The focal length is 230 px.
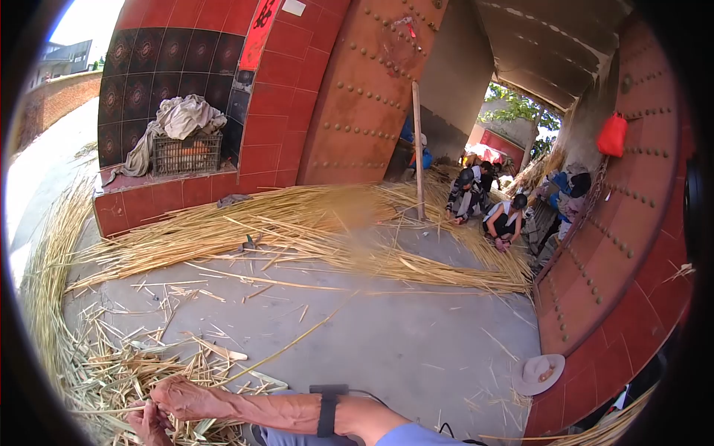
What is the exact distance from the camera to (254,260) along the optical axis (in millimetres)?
1065

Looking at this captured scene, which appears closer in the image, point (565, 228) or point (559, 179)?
point (565, 228)

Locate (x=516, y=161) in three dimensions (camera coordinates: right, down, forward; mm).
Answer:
(4394, -1344, 4904)

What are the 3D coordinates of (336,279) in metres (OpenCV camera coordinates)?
(-0.085, 0.348, 1.125)

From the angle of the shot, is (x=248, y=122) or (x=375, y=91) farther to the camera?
(x=375, y=91)

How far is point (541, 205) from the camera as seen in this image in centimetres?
215.8

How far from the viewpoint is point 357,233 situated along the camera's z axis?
1492mm

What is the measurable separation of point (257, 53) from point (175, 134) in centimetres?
59.5

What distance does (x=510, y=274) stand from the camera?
151.4 cm

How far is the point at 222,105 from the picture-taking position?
120.9cm

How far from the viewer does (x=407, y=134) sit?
2.212m

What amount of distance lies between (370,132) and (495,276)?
61.35 inches

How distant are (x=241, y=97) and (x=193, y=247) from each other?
0.876 meters

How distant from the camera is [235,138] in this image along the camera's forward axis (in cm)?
116.7

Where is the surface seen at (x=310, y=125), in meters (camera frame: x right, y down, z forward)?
(-0.301, -0.606, 1.505)

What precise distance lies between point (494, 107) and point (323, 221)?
5.100m

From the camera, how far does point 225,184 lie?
1.208 m

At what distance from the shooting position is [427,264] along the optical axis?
4.623 feet

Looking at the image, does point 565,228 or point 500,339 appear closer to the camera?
point 500,339

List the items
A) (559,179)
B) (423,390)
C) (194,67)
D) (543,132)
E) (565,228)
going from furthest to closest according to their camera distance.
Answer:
(543,132)
(559,179)
(565,228)
(194,67)
(423,390)

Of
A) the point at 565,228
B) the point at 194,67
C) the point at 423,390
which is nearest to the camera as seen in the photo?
the point at 423,390

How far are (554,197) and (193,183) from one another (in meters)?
2.915

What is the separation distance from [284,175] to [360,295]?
0.963 m
